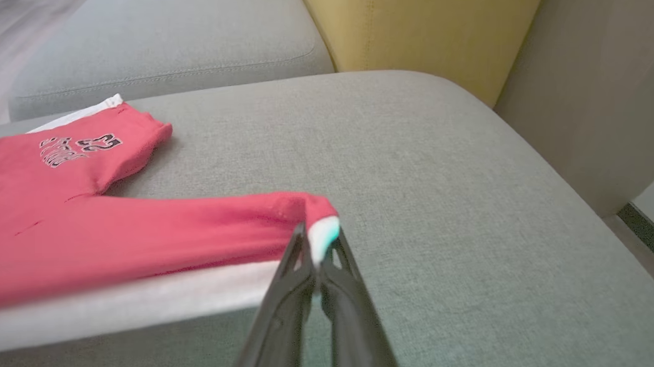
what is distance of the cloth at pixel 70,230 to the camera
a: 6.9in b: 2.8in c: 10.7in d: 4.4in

a

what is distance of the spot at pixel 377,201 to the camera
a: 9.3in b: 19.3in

a

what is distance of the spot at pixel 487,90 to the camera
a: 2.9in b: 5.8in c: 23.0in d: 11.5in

c

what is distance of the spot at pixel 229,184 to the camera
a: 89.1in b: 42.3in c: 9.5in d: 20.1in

c

